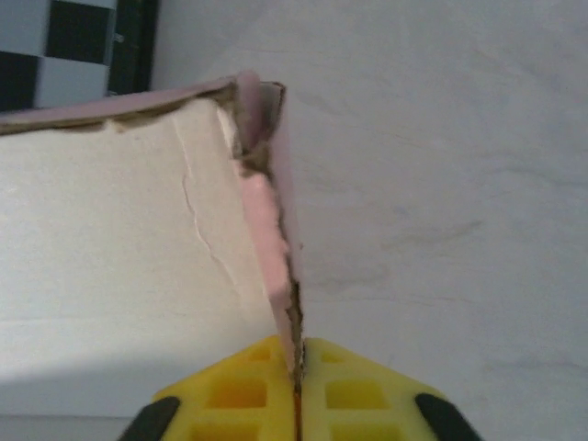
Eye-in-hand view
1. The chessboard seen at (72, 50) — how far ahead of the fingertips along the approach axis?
That'd be 19 centimetres.
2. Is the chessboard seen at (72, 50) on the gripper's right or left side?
Left, I think.
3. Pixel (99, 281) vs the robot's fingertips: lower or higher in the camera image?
Pixel (99, 281) is higher in the camera image.
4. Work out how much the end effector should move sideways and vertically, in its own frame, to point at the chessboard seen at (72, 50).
You'd move 15 centimetres to the left and 7 centimetres up.
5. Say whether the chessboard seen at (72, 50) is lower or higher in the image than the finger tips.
In the image, the chessboard seen at (72, 50) appears higher than the finger tips.
